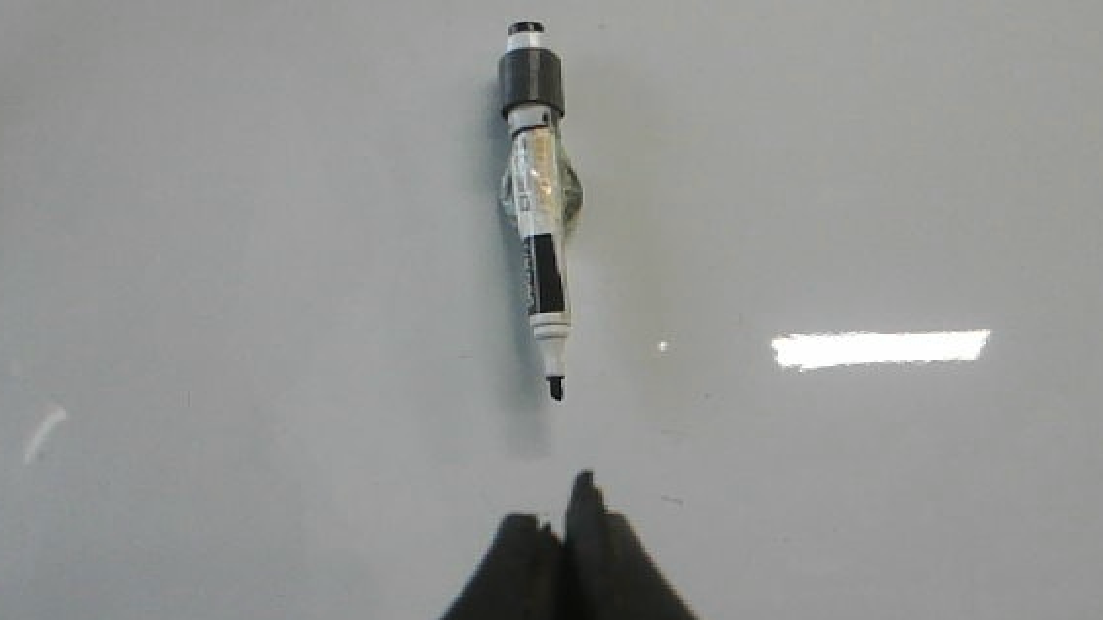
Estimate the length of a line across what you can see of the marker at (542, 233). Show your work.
True size ≈ 12.7 cm
Edge pixels: (538, 24), (545, 374)
Size in pixels = √((545 − 538)² + (374 − 24)²) = 350 px
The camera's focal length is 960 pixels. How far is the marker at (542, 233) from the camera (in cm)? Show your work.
Distance = focal length × true size ÷ size in pixels = 960 × 12.7 ÷ 350 = 34.8 cm
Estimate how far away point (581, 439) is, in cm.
35.7
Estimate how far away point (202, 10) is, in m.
0.38
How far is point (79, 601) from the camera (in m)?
0.36
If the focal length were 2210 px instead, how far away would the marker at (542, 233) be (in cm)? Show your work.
Distance = focal length × true size ÷ size in pixels = 2210 × 12.7 ÷ 350 = 80.2 cm
